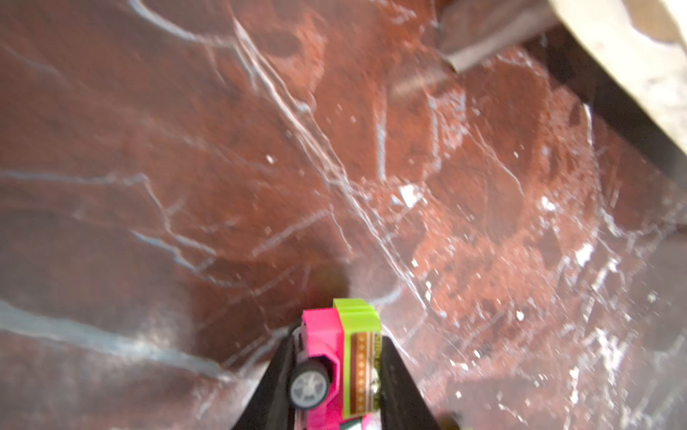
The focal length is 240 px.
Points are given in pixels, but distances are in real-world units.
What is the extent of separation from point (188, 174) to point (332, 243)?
0.06 m

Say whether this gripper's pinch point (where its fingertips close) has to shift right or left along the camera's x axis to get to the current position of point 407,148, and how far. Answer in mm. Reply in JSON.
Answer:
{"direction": "right", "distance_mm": 31}

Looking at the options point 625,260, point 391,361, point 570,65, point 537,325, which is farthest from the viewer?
point 625,260

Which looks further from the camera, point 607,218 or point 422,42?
point 607,218

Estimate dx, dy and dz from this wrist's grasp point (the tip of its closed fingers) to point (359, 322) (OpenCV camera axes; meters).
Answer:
(0.007, -0.014, -0.007)

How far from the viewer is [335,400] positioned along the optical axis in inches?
3.32

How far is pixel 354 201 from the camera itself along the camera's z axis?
0.346 feet

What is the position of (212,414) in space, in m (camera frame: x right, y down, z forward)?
(-0.051, 0.073, 0.094)

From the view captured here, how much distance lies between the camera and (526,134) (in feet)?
0.47

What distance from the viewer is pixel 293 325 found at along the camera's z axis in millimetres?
101

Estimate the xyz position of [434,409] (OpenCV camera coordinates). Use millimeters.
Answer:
(55, 108, 143)

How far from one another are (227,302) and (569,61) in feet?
0.75

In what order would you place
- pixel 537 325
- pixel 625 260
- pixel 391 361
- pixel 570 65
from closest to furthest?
pixel 391 361 < pixel 570 65 < pixel 537 325 < pixel 625 260

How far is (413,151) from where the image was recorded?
0.374 feet

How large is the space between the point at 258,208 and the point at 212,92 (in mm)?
39

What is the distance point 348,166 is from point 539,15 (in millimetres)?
79

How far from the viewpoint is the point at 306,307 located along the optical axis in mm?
103

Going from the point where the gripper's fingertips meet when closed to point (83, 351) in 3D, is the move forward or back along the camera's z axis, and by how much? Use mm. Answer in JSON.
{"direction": "back", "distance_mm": 18}

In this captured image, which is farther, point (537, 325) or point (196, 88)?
point (537, 325)

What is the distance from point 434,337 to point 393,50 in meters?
0.14

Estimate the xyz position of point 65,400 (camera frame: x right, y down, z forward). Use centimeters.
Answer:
(-8.7, 5.5, 7.6)

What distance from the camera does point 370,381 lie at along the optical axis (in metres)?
0.08

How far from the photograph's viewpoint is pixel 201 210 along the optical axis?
3.29 inches

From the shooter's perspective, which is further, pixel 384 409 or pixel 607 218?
pixel 607 218

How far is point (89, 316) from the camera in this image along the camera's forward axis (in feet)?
0.25

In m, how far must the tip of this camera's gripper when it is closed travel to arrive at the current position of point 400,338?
0.04
